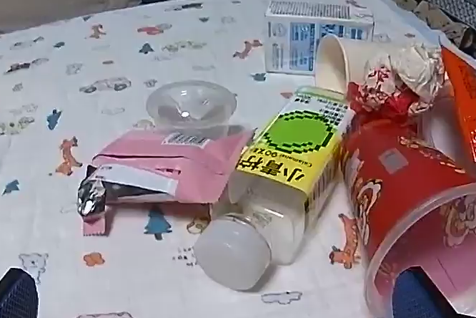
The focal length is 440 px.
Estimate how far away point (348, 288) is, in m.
0.234
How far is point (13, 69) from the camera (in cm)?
51.5
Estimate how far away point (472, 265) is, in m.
0.214
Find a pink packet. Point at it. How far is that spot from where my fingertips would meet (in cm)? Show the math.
Where the fingertips would meet: pixel (210, 263), depth: about 13.1 cm
Pink packet: pixel (146, 166), depth: about 27.1 cm
Ahead = object depth - fingertip depth = 27.1 - 13.1 = 14.0 cm
Right of the fingertips: about -4.0 cm
Down from the fingertips: about -2.3 cm
Total distance = sqrt(ahead^2 + right^2 + down^2) = sqrt(14.0^2 + (-4.0)^2 + (-2.3)^2) = 14.7 cm
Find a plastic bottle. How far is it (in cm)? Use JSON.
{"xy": [281, 179], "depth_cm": 24.9}
